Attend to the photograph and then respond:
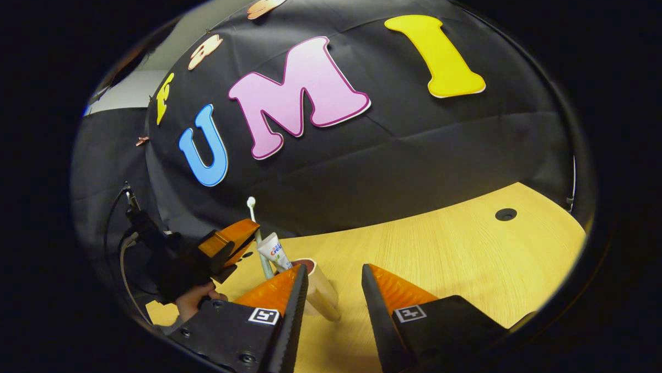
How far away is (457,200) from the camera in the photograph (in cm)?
38.6

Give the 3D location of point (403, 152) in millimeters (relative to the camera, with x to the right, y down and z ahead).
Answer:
(170, -92, 386)

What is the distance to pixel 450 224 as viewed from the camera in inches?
12.43

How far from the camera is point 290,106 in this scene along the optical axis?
39.8 centimetres

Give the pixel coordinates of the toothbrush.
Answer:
[251, 203]

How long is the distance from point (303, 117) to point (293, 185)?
0.22 m

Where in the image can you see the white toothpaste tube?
(271, 249)

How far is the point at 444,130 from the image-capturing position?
1.087 ft

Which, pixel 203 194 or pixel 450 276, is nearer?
pixel 450 276

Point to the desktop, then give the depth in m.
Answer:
(462, 253), 0.212 m

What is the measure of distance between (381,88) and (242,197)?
0.59 m

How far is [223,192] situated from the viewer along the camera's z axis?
0.60 m

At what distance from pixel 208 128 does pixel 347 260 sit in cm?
65.5

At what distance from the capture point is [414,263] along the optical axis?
0.844ft

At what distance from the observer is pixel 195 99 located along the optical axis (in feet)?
1.52

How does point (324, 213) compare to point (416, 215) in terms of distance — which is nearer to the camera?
point (416, 215)

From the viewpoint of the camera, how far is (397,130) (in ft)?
1.20

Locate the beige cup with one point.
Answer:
[320,292]

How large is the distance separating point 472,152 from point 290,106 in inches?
18.85

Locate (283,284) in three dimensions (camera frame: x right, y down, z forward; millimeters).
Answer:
(-35, 80, 106)

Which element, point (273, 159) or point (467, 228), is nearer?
point (467, 228)
